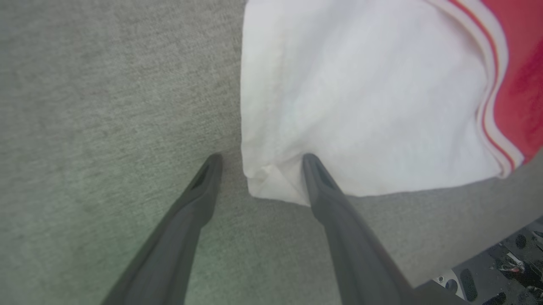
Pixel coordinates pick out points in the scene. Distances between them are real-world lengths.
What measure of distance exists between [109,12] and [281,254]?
0.450 feet

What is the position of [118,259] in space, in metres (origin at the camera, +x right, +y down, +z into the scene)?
(-0.071, 0.053, 0.094)

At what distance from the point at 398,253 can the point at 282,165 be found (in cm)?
8.3

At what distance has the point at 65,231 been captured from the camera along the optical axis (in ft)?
0.297

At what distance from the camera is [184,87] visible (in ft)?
0.295

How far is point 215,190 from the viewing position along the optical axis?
0.087 meters

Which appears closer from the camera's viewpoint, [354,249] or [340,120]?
[354,249]

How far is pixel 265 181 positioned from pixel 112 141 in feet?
0.229

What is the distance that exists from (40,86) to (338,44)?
0.133 meters

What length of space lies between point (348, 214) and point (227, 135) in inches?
2.30

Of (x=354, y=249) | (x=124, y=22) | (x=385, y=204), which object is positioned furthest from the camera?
(x=385, y=204)

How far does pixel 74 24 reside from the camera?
0.278 ft

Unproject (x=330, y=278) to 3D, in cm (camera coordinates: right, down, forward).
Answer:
(3.2, 7.2, 11.1)

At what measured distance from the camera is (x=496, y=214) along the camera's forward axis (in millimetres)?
116

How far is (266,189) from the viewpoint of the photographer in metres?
0.099

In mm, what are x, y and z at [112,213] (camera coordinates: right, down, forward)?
(-72, 31, 92)

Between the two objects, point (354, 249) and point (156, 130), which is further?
point (156, 130)

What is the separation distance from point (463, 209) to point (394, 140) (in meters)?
0.063

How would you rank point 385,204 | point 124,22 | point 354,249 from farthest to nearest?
point 385,204 > point 124,22 > point 354,249

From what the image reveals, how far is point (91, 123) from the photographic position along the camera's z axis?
0.088 m

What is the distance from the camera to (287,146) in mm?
97

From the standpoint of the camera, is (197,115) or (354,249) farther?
(197,115)

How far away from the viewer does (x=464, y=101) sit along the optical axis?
10.4 centimetres
